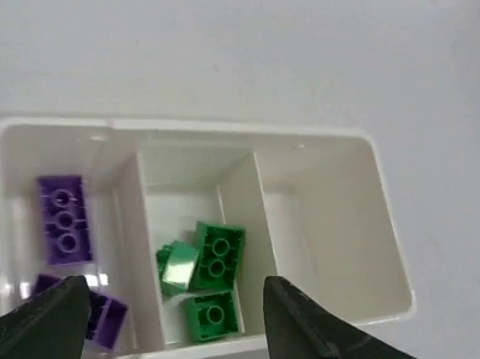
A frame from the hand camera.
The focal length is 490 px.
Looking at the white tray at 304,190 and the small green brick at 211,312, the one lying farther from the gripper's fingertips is the white tray.
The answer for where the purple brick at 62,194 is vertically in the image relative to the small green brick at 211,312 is up.
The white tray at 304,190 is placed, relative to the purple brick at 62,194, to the right in this shot.
